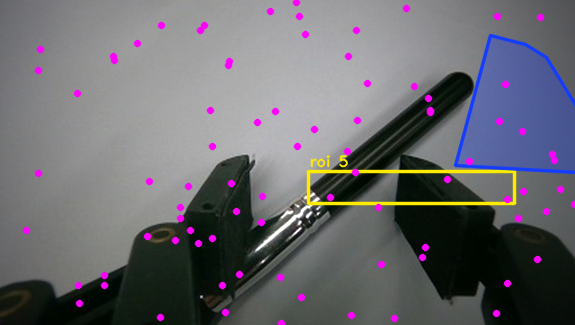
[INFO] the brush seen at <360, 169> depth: 100 mm
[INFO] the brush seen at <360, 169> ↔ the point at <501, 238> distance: 46 mm
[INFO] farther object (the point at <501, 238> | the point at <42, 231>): the point at <42, 231>
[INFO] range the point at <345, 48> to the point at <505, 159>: 74 mm
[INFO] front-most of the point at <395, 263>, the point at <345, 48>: the point at <395, 263>
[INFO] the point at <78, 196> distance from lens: 110 mm
